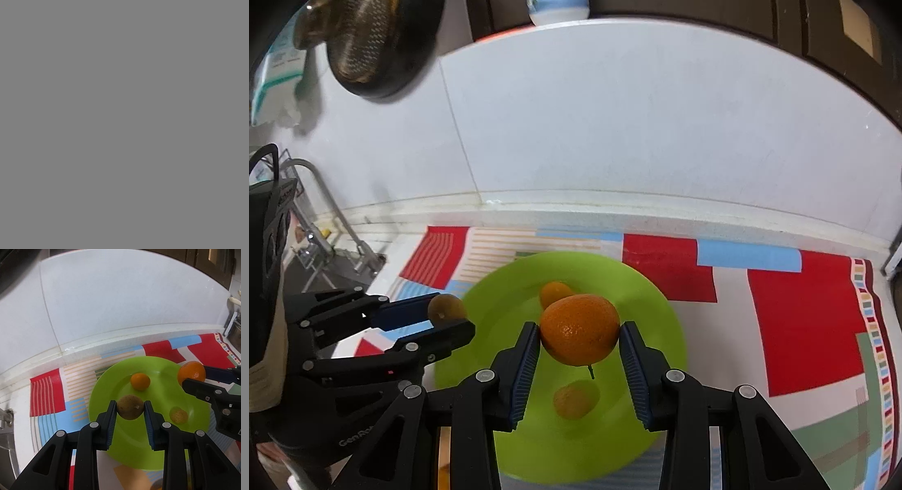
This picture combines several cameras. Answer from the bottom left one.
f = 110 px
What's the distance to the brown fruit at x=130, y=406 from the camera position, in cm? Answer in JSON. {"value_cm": 10.1}
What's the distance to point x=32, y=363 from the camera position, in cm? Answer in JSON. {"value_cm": 20.4}
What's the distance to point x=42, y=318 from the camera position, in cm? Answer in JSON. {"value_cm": 15.7}
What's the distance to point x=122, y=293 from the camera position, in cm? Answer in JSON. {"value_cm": 18.4}
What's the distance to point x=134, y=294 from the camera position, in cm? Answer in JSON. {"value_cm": 19.2}
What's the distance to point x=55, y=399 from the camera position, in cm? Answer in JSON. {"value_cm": 19.5}
